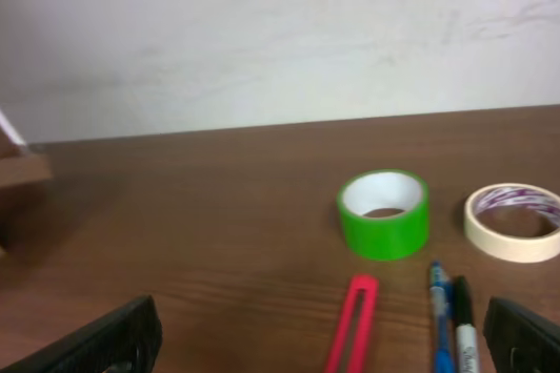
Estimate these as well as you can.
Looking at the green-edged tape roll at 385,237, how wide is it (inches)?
3.2 inches.
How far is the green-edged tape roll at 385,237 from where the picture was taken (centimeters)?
32.0 centimeters.
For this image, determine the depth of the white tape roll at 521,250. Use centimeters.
29.7 centimeters.
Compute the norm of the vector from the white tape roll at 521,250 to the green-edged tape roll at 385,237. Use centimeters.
11.8 centimeters.
